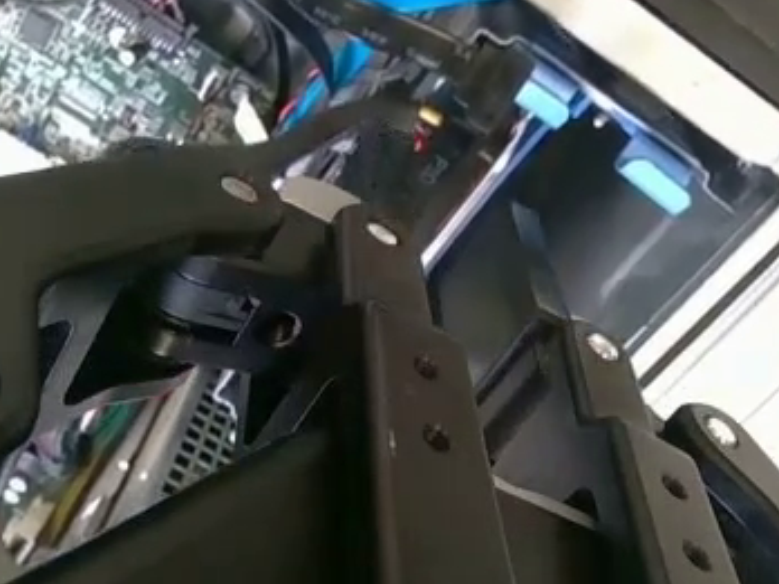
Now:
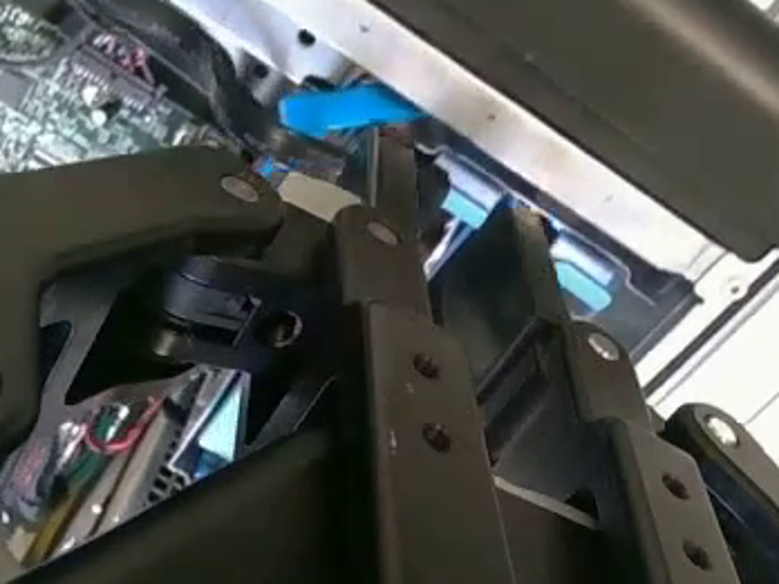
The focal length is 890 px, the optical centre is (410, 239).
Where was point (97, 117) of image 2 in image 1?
[125, 59]
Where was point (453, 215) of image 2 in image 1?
[526, 112]
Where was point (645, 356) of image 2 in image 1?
[720, 268]
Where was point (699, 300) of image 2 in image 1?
out of view
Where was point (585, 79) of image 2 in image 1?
out of view
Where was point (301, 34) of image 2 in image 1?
out of view
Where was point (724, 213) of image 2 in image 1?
out of view
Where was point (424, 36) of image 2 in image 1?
out of view
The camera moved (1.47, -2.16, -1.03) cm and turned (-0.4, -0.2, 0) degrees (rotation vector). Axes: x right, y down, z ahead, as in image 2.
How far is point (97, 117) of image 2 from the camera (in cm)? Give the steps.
Same point in image 1: (125, 59)
Lens distortion: small
Without the rotation = (125, 59) rotated by (0.4, 0.2, 0) degrees = (128, 53)
Parallax in y = 53 − 117 = -64 px
Pixels from centre = 53 − 239 = -186 px
Depth = (focal length × move down − pixels from centre × move ahead) / parallax = (890 × (-2.16) − (-186) × (-1.03)) / (-64) = (-1922.4 − 191.58) / (-64) = -2113.98 / (-64) = 33.0 cm
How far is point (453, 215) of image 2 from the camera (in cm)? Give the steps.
Same point in image 1: (526, 112)
Lens distortion: small
Without the rotation = (526, 112) rotated by (0.4, 0.2, 0) degrees = (529, 106)
Parallax in y = 106 − 215 = -109 px
Pixels from centre = 106 − 239 = -133 px
Depth = (focal length × move down − pixels from centre × move ahead) / parallax = (890 × (-2.16) − (-133) × (-1.03)) / (-109) = (-1922.4 − 136.99) / (-109) = -2059.39 / (-109) = 18.9 cm
